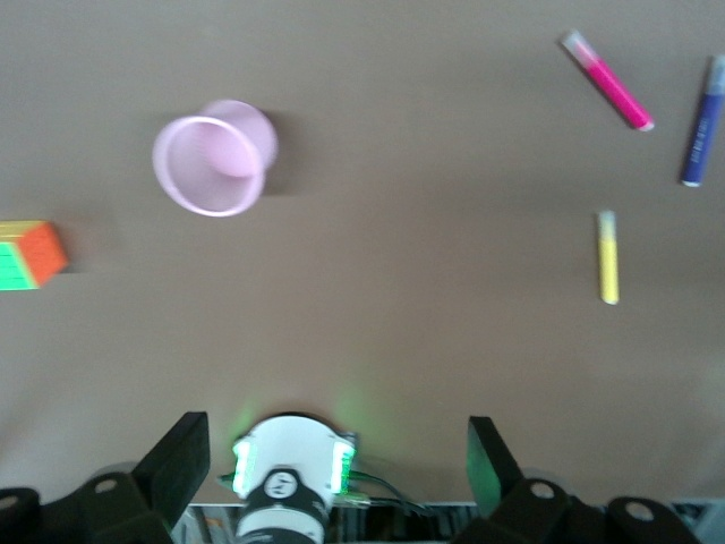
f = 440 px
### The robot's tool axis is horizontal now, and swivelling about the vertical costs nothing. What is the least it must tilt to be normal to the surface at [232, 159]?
approximately 85°

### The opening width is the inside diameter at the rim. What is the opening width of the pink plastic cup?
approximately 8.4 centimeters

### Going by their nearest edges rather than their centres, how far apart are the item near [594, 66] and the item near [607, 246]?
approximately 9.6 centimeters

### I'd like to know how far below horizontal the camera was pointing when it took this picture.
approximately 60°

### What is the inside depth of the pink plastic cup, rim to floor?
approximately 8.8 centimeters

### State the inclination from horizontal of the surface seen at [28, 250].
approximately 88°

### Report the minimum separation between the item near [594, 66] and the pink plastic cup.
approximately 29.3 centimeters

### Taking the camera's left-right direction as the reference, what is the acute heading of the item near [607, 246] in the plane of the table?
approximately 73°

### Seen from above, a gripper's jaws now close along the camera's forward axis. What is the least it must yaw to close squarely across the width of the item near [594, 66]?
approximately 40°

